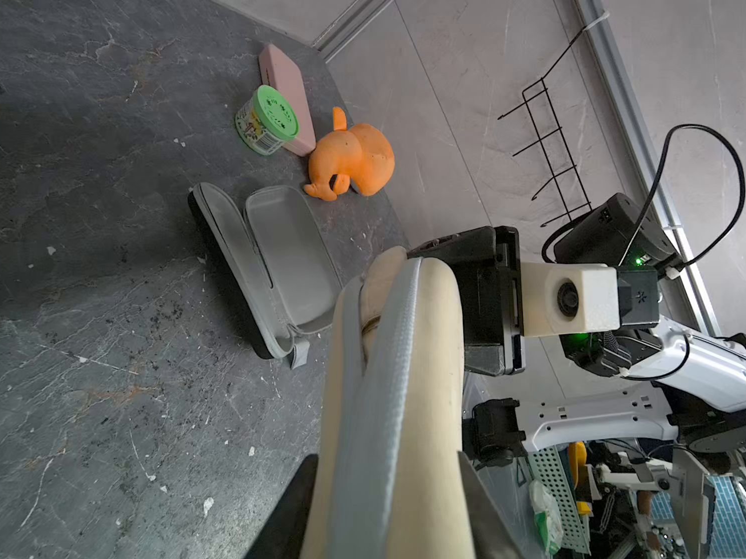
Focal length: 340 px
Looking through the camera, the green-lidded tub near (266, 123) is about 0.426 m away.
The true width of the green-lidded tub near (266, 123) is 0.080 m.
